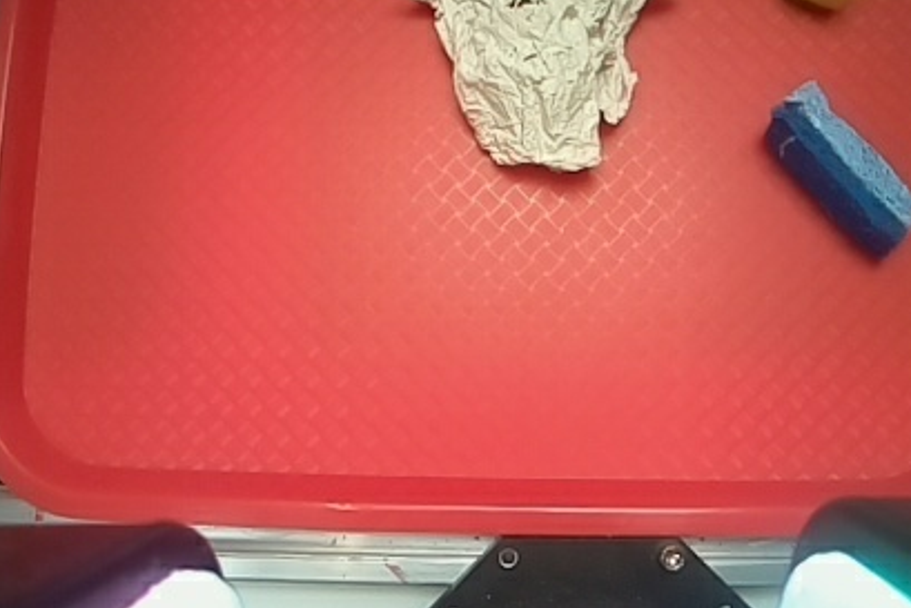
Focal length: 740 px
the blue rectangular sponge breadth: 3 centimeters
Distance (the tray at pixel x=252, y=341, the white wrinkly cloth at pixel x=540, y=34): 17 centimeters
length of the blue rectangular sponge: 7 centimeters
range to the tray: 29 centimeters
